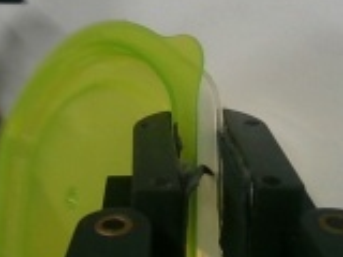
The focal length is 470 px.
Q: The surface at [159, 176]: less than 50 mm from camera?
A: No.
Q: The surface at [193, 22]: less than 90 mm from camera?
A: No.
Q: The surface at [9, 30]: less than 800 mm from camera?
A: Yes.
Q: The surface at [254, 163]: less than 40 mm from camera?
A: No.
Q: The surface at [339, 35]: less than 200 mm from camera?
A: Yes.
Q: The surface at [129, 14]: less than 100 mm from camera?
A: No.
